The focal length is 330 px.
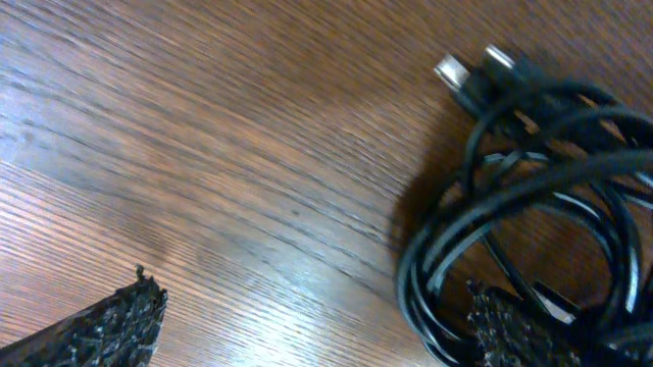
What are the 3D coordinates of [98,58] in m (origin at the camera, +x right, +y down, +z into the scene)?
(-0.057, -0.031, 0.081)

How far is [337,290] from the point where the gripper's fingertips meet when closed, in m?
0.02

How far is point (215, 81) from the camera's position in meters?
0.09

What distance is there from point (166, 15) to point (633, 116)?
12.6cm

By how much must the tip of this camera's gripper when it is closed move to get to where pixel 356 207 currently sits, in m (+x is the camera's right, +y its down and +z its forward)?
(0.010, -0.026, 0.008)

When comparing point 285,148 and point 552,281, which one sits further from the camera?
point 552,281

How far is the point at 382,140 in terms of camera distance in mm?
96

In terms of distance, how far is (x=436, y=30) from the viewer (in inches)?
3.39

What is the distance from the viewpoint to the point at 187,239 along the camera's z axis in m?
0.10

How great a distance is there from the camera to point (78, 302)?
10.8 cm

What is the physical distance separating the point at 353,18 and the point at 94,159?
79mm

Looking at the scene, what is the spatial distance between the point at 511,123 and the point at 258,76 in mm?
72

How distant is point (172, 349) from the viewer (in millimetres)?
119

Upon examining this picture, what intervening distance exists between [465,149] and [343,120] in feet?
0.13

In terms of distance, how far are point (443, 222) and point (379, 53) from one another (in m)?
0.05

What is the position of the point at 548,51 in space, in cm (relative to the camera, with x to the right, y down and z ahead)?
(6.1, -3.7, 9.1)

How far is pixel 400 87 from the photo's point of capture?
0.09 metres

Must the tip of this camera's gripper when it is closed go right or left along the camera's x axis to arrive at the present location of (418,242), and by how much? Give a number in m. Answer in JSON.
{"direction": "right", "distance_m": 0.031}

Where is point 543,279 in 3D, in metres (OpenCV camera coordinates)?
(0.080, 0.035, 0.121)

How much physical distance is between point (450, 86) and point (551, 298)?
9.0cm

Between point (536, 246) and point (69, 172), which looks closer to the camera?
point (69, 172)

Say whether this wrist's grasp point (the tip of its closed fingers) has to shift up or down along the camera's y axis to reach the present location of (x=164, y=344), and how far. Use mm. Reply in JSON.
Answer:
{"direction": "down", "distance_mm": 24}

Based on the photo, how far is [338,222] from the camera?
10.5cm

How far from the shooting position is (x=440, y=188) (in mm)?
104
